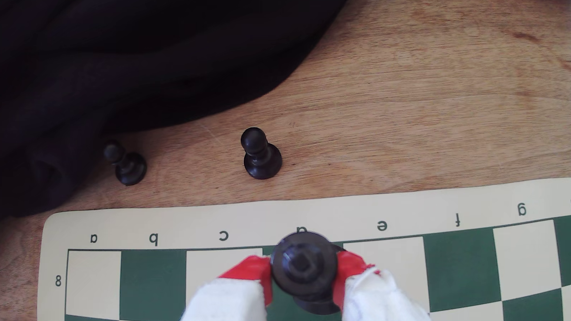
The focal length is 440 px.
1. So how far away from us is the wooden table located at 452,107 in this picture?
Estimated at 222mm.
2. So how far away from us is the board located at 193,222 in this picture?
Estimated at 211mm.
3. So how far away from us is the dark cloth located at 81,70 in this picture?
Estimated at 185mm.
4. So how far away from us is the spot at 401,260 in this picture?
Estimated at 190mm.
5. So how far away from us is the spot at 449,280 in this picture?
Estimated at 183mm.
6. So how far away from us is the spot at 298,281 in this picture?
Estimated at 117mm.
